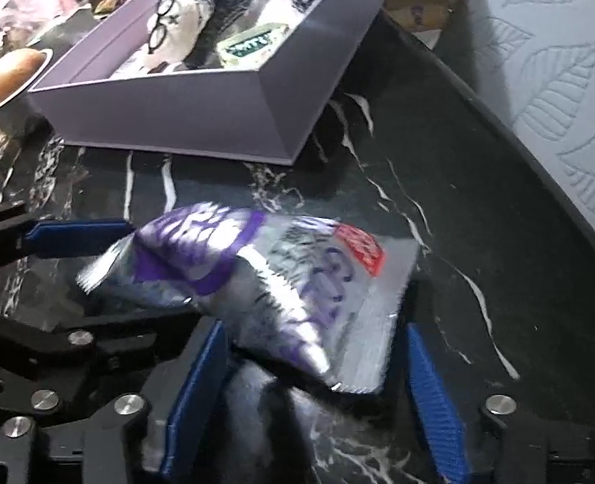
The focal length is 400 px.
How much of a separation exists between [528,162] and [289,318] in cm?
13.9

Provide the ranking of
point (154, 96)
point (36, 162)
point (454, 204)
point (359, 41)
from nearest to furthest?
point (454, 204) → point (154, 96) → point (359, 41) → point (36, 162)

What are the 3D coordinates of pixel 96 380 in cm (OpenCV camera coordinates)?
(-5.9, 4.1, 10.3)

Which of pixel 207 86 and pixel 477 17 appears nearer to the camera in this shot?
pixel 207 86

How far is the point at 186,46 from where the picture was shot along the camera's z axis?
0.247 meters

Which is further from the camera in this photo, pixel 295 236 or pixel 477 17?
pixel 477 17

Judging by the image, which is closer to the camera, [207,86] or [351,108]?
[207,86]

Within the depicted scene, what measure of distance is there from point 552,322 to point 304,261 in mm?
96

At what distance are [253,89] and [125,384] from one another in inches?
5.49

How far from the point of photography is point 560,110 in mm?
337

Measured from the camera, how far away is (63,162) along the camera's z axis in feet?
0.903

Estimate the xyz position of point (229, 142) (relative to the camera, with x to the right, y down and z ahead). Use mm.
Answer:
(-36, -53, 208)

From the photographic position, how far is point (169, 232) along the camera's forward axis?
0.138 m

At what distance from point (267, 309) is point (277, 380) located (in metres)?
0.038

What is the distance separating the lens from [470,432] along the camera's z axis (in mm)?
70

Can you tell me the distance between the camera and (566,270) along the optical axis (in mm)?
136

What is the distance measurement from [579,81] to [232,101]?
0.352 metres

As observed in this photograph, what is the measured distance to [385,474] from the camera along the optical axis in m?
0.116

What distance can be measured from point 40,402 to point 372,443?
0.103 metres

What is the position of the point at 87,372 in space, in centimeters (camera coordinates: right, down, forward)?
(-5.9, 3.7, 9.8)

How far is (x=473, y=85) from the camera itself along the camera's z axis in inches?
17.67

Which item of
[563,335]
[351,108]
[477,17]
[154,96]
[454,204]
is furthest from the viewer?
[477,17]

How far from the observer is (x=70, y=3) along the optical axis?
0.442 metres
